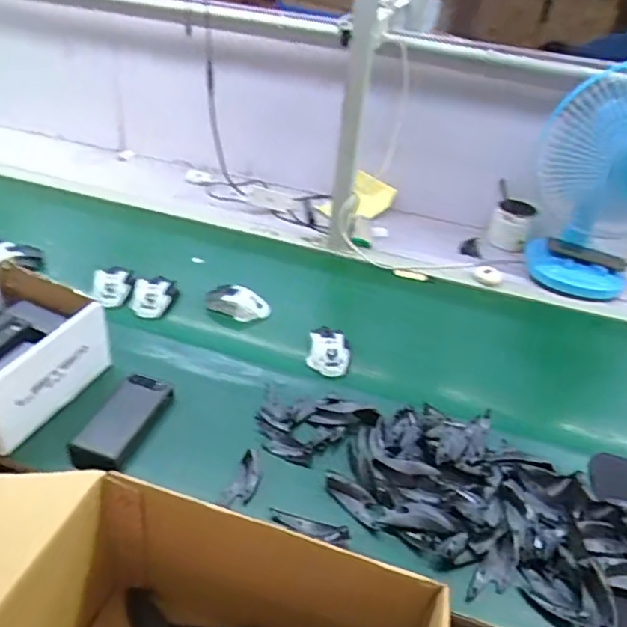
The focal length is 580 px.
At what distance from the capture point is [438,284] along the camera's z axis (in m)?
1.230

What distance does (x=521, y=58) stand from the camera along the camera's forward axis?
1.310 metres

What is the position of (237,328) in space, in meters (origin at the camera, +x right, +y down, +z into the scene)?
(-0.135, 0.027, 1.036)

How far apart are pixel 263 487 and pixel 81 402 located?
0.338 metres

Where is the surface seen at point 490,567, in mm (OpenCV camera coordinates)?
(206, 295, 679)

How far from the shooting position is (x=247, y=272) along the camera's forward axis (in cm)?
118.6

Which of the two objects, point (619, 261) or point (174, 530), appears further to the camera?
point (619, 261)

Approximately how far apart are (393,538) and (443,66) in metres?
1.055

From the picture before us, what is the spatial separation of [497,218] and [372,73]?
17.88 inches

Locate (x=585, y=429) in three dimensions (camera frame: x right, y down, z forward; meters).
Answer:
(0.506, 0.217, 1.087)

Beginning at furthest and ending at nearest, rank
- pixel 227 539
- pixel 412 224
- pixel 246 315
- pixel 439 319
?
pixel 412 224, pixel 439 319, pixel 246 315, pixel 227 539

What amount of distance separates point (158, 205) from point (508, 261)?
0.838 metres

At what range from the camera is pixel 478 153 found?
1.382 m

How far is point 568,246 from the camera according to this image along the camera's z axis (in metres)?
1.256

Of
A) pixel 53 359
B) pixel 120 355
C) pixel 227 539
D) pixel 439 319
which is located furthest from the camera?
pixel 439 319

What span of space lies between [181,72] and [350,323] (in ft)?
2.280

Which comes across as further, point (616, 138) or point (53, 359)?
point (616, 138)

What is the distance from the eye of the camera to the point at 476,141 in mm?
1348

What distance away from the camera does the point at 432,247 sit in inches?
54.73

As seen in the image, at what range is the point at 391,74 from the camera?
4.020ft

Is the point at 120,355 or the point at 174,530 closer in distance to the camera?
the point at 174,530

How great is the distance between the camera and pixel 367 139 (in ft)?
4.492

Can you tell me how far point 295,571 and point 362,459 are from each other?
0.685 ft
